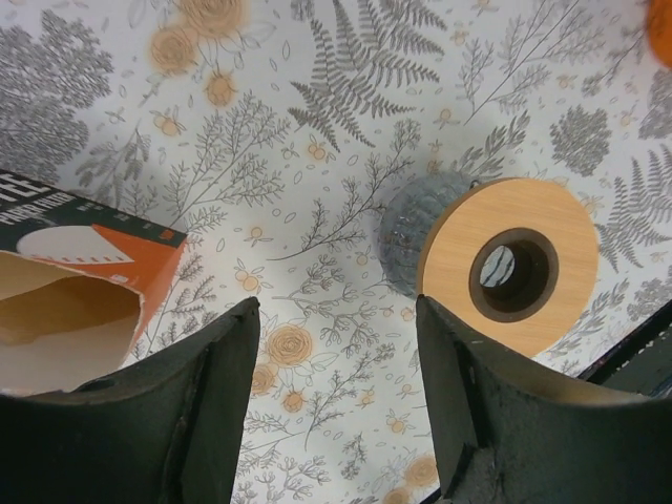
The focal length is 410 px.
Query: how far ahead along the gripper direction is the carton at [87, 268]
In cm, please.
Result: 4 cm
Query: The carton, left of the hand or right of it?
a) left
b) right
Result: a) left
